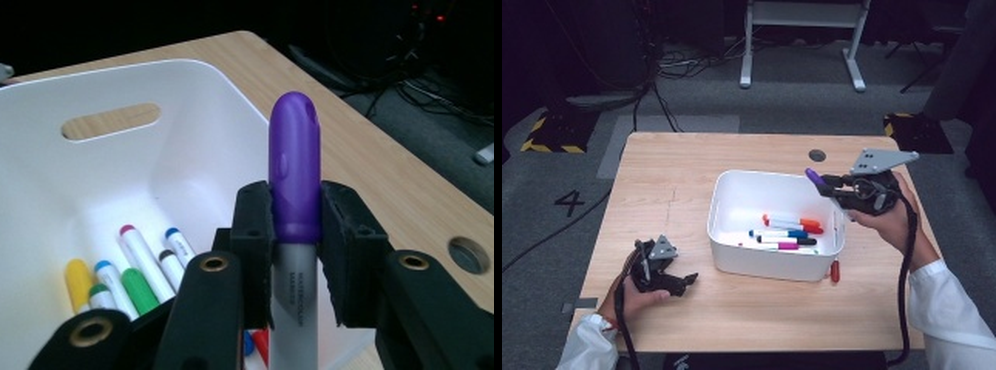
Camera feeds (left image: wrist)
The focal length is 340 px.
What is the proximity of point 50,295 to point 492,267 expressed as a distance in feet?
1.427

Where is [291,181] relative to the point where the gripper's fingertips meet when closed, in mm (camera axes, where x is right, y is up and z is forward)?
(-2, 8, -9)

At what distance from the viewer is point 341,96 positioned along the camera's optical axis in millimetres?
1719

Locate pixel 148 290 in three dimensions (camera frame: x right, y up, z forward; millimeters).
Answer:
(-82, -89, 288)

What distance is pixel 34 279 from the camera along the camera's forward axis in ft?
0.773

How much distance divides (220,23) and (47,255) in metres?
1.121

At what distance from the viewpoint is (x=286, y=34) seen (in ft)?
5.280

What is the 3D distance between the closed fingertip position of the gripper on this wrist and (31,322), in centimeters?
17.4

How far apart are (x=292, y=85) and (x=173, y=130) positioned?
11.19 inches

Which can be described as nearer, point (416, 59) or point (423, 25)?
point (423, 25)

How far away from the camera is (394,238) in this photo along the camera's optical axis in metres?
0.372

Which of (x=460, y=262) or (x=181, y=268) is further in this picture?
(x=460, y=262)

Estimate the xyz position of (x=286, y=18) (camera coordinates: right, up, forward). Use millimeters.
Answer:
(183, 764, 1530)

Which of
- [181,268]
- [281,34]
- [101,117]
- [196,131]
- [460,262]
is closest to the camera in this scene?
[181,268]

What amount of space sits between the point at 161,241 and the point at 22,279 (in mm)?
136

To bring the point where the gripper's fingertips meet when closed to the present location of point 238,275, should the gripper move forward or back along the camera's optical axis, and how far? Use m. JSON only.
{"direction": "back", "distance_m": 0.045}

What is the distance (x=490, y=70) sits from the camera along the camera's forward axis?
58.91 inches

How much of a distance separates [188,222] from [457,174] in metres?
1.462

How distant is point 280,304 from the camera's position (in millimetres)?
96

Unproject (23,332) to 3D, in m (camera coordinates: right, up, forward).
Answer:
(-0.113, -0.075, 0.177)

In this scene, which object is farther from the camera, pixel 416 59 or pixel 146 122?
pixel 416 59

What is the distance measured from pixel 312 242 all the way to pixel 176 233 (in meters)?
0.246

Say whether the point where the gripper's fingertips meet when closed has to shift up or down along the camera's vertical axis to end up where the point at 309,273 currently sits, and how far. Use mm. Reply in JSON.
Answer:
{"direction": "down", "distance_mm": 19}

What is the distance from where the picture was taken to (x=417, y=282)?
6.1 cm

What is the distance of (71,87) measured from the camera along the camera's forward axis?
0.858 ft

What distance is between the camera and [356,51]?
160.7 cm

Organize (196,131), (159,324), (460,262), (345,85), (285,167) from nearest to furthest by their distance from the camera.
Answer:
1. (159,324)
2. (285,167)
3. (196,131)
4. (460,262)
5. (345,85)
